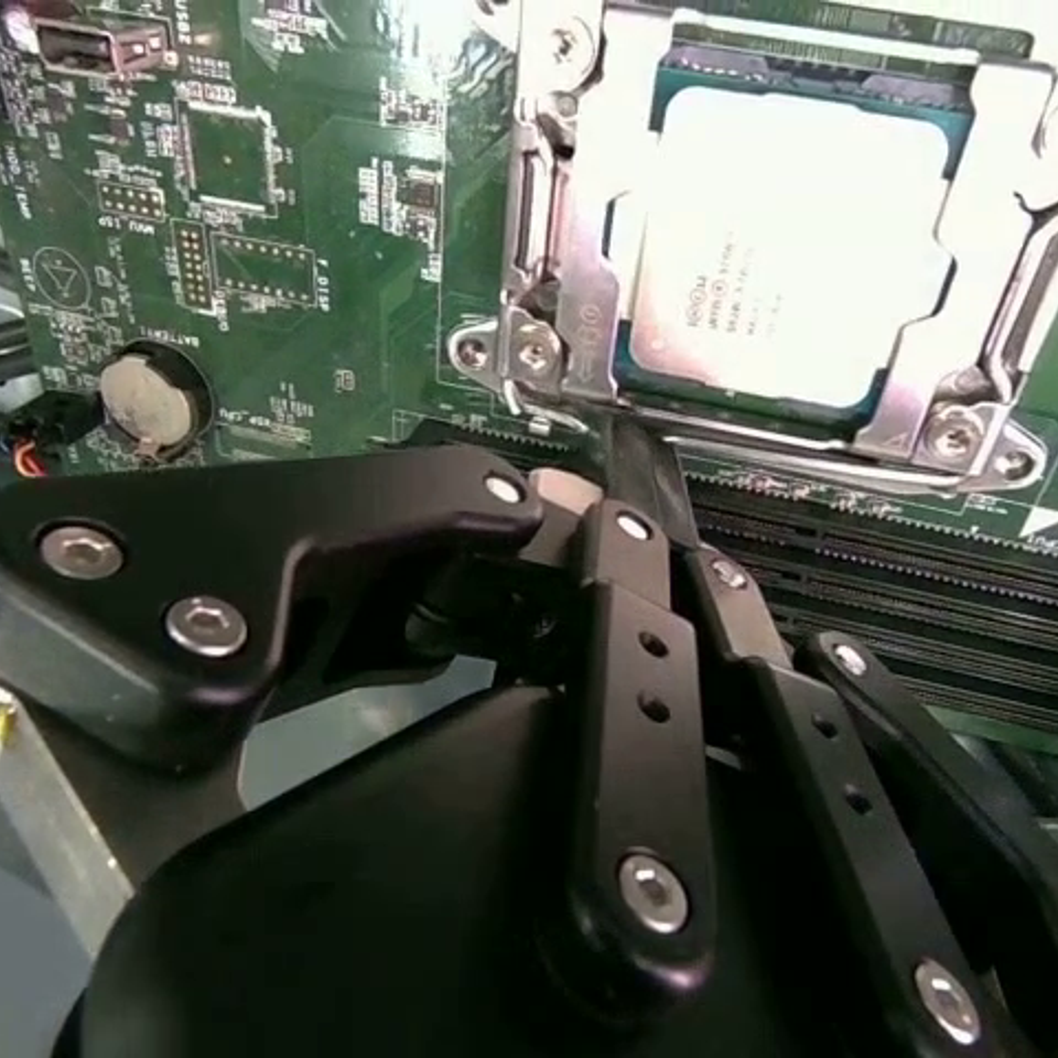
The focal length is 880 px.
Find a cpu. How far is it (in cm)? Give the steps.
Position in the image: (796, 232)
Edge pixels: (646, 218), (946, 280)
Size in the image = sqrt((946 - 646)^2 + (280 - 218)^2) = 306 px
Physical size ≈ 4.5 cm
Depth = focal length * physical size / size in the image = 880 * 4.5 / 306 = 12.9 cm
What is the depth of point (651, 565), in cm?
11.4
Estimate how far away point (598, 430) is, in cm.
15.7
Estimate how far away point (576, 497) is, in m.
0.132
